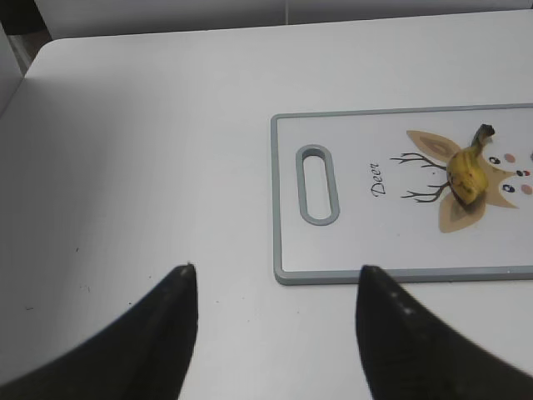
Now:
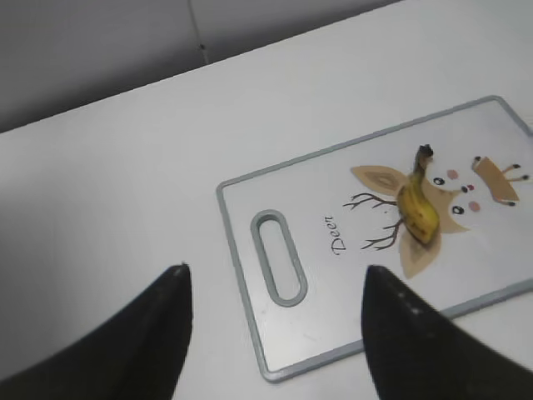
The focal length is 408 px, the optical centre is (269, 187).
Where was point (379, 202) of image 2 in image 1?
[429, 164]
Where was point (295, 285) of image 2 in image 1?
[326, 210]
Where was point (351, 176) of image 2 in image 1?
[405, 137]
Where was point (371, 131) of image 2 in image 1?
[436, 106]
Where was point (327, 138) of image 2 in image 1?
[390, 103]
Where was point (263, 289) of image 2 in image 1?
[294, 206]
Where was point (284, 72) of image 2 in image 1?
[362, 43]
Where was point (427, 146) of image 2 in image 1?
[490, 126]
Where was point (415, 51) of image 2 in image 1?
[495, 55]
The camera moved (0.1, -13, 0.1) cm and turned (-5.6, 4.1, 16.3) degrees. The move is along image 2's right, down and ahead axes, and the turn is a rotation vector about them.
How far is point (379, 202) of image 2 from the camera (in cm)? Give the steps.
Same point in image 1: (429, 164)
Lens distortion: small
Corrected for the turn = (429, 164) rotated by (5.6, -4.1, -16.3) degrees = (380, 85)
Disparity in y = 85 - 202 = -117 px
Pixels from centre = 85 - 187 = -102 px
Depth = (focal length * move down - pixels from centre * move ahead) / disparity = (408 * (-13) - (-102) * 0.1) / (-117) = (-5304 - (-10.2)) / (-117) = -5293.8 / (-117) = 45.2 cm
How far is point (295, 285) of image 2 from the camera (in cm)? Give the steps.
Same point in image 1: (326, 210)
Lens distortion: small
Corrected for the turn = (326, 210) rotated by (5.6, -4.1, -16.3) degrees = (295, 158)
Disparity in y = 158 - 285 = -127 px
Pixels from centre = 158 - 187 = -29 px
Depth = (focal length * move down - pixels from centre * move ahead) / disparity = (408 * (-13) - (-29) * 0.1) / (-127) = (-5304 - (-2.9)) / (-127) = -5301.1 / (-127) = 41.7 cm
